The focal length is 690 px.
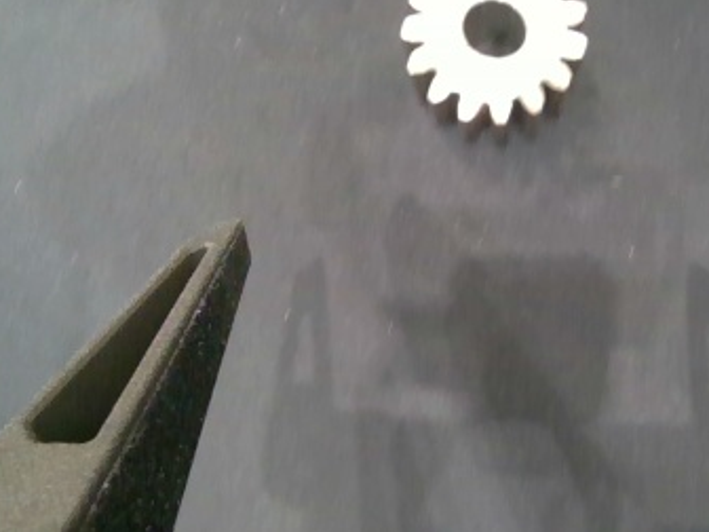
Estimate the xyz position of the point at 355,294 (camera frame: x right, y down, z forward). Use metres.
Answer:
(0.001, 0.007, 0.180)

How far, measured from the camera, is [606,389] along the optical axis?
16.9 centimetres

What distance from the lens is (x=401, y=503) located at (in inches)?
6.96

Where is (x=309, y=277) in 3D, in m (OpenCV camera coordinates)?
(-0.011, 0.003, 0.182)

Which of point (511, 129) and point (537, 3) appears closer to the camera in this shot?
point (537, 3)

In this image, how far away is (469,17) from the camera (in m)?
0.156

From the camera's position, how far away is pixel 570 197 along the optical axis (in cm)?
17.2

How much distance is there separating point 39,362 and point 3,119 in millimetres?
65

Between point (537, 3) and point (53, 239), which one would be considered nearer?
point (537, 3)

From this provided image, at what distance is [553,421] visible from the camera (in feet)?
0.562

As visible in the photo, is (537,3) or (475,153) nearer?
(537,3)

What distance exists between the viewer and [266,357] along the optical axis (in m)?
0.183

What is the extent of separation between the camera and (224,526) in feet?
0.603

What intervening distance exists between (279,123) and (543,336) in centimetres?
8.9

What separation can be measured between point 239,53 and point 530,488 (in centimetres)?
13.7

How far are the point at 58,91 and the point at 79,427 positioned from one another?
0.432 feet

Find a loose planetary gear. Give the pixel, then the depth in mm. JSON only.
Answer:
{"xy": [494, 30], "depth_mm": 160}

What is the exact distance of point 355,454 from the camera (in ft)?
0.587
